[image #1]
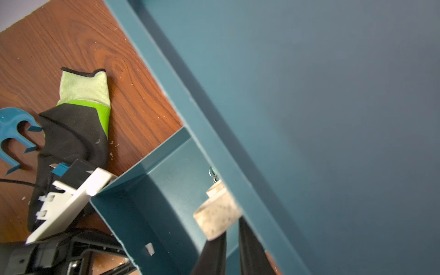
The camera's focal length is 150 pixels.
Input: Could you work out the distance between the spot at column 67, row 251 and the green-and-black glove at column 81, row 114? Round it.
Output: 19cm
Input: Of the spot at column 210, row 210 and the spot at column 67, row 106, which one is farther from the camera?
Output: The spot at column 67, row 106
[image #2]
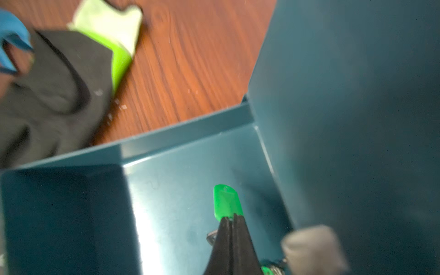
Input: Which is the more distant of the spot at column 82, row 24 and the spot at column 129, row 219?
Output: The spot at column 82, row 24
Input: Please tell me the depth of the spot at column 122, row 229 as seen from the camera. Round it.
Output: 16cm
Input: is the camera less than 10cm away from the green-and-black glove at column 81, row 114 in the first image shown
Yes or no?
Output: No
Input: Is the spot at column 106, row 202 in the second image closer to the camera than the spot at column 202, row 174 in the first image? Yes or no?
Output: Yes
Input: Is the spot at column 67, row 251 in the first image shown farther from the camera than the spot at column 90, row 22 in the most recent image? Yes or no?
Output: No
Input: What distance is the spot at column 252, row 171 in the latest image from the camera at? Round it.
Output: 19cm
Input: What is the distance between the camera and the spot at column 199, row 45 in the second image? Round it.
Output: 24cm
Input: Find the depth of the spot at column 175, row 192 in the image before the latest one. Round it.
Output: 26cm
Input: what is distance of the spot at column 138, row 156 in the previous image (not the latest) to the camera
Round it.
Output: 26cm
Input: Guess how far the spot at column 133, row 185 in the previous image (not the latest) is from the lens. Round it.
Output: 25cm
